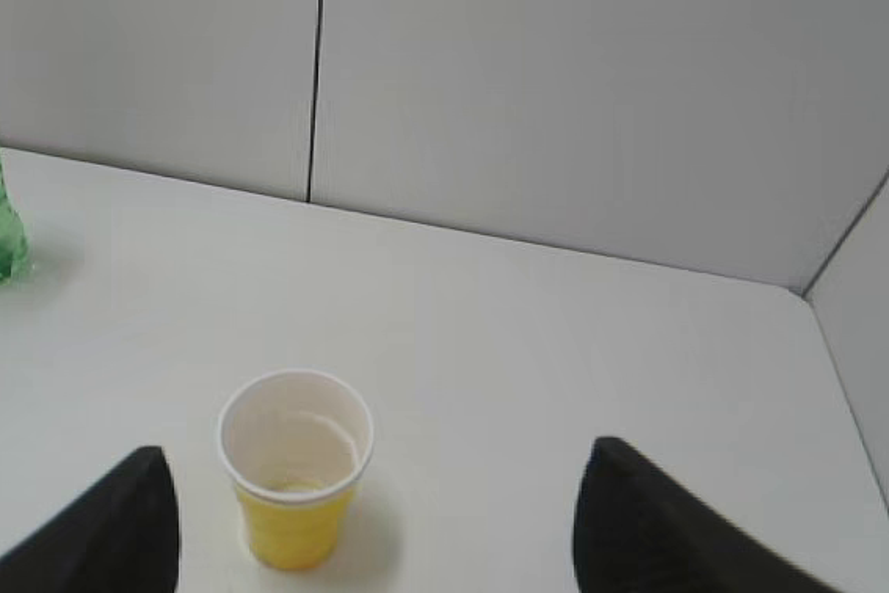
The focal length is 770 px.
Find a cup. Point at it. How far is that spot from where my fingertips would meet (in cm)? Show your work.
Where the fingertips would meet: pixel (383, 509), depth ≈ 12.1 cm
Cup: pixel (295, 432), depth ≈ 37.6 cm
Ahead = object depth − fingertip depth = 37.6 − 12.1 = 25.5 cm
Right of the fingertips ≈ -4.5 cm
Down from the fingertips ≈ 1.6 cm
Straight-line distance = √(ahead² + right² + down²) = √(25.5² + (-4.5)² + 1.6²) = 25.9 cm
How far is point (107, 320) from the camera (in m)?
0.475
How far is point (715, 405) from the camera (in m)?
0.476
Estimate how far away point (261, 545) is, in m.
0.364
